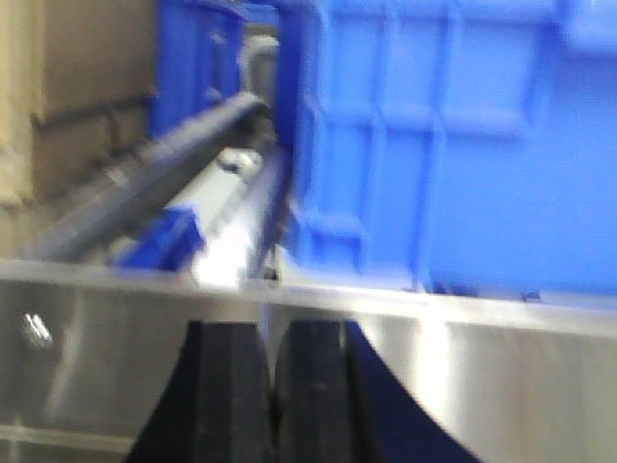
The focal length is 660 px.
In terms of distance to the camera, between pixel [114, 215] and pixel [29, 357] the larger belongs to pixel [114, 215].
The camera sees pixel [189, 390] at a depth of 9.2 cm.
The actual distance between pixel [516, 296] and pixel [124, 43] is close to 40.6 cm.
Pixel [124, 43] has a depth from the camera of 56.6 cm.
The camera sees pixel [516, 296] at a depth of 32.9 cm.
